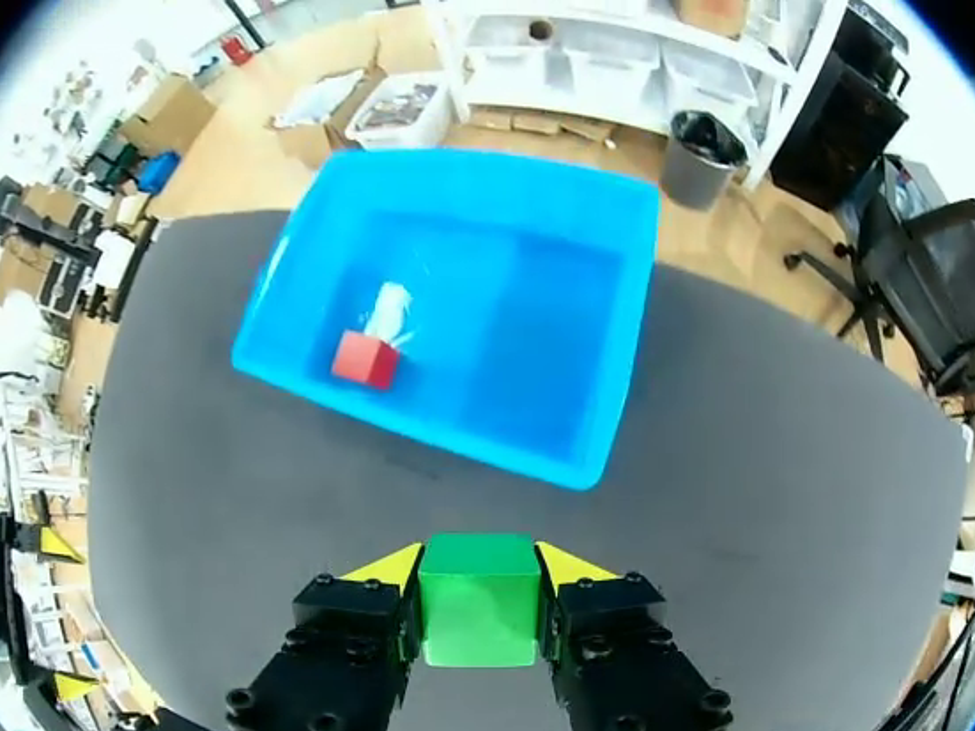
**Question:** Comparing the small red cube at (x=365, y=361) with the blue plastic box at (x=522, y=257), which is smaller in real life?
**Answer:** The small red cube.

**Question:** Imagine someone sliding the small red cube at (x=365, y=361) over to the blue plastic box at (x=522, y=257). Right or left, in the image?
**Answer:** Right.

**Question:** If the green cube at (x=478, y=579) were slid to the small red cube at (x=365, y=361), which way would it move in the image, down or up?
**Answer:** Up.

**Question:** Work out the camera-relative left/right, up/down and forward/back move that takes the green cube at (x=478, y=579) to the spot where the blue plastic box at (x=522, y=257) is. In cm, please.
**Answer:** Right: 2.4 cm, up: 15.6 cm and forward: 14.0 cm.

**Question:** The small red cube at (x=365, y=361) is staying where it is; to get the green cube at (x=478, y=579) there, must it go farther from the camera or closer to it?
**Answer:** Farther.

